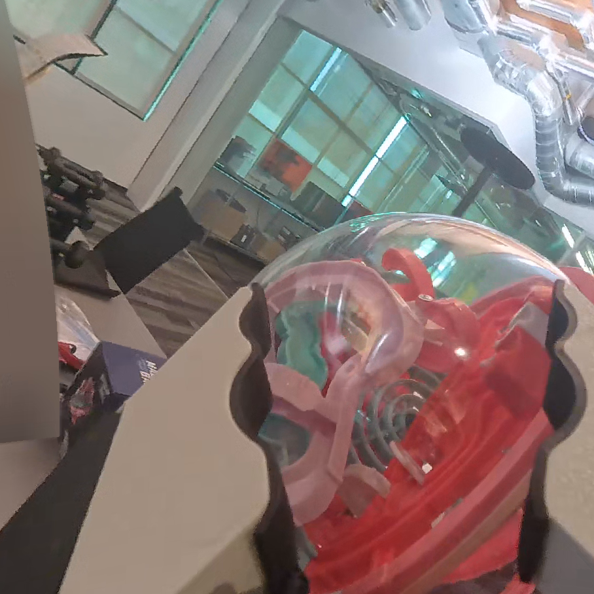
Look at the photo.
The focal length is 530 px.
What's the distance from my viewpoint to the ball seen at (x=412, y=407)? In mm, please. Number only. 136
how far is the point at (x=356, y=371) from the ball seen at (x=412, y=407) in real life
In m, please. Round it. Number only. 0.02
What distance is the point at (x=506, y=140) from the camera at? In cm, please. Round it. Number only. 377
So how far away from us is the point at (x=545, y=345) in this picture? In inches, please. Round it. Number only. 5
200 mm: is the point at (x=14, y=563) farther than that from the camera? no
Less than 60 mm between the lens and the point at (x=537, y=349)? no
